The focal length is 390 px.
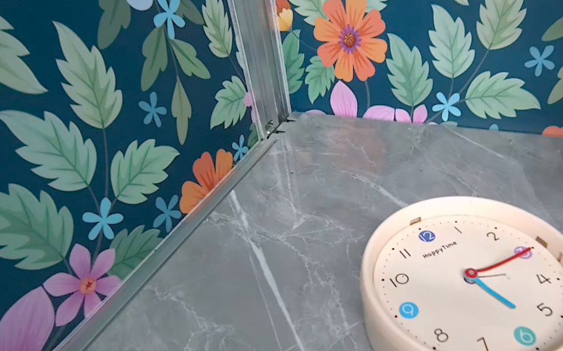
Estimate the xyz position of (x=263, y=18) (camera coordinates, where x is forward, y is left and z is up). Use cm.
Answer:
(48.2, 1.4, 16.6)

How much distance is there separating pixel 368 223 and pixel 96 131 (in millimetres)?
225

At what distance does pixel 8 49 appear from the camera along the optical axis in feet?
0.96

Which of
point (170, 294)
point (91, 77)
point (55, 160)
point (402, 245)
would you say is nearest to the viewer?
point (402, 245)

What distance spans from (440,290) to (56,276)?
0.28 metres

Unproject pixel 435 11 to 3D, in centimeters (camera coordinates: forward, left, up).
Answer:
(39.6, -16.2, 15.9)

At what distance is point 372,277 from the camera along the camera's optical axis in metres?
0.20

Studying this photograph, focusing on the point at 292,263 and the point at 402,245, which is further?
the point at 292,263

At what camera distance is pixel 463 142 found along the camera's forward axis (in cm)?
37.1

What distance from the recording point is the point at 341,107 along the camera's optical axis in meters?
0.50

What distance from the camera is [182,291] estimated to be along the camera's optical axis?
0.901 feet

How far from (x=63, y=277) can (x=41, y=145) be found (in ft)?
0.30

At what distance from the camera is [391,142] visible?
39.5 centimetres

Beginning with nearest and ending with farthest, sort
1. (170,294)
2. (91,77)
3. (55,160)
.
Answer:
1. (170,294)
2. (55,160)
3. (91,77)

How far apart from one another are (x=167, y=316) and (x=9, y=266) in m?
0.12

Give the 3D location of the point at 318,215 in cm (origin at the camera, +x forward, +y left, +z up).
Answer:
(31.5, -3.2, -3.2)

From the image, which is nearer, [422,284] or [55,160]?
[422,284]

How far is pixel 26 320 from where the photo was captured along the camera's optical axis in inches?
11.97

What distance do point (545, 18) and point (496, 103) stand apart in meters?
0.09

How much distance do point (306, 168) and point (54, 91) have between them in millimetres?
195

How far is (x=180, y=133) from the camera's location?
16.80 inches

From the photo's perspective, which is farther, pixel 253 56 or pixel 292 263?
pixel 253 56

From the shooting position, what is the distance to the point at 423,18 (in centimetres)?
40.5
